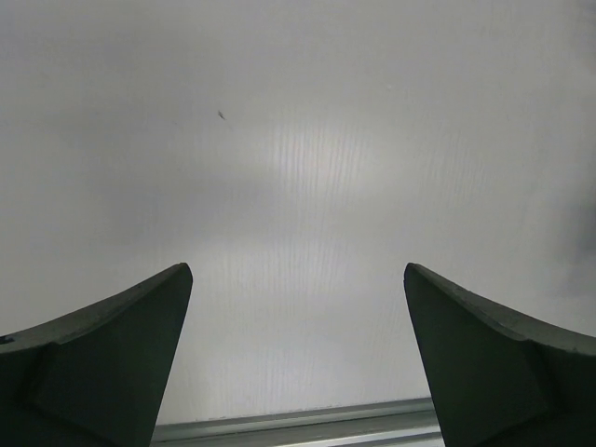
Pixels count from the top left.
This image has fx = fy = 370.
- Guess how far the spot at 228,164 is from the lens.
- around 27.9 cm
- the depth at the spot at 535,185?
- around 35.0 cm
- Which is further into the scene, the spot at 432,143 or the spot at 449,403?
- the spot at 432,143
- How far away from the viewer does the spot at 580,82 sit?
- around 33.0 cm
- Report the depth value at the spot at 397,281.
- around 34.3 cm
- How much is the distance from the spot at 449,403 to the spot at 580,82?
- around 36.0 cm
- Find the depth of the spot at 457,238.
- around 34.5 cm
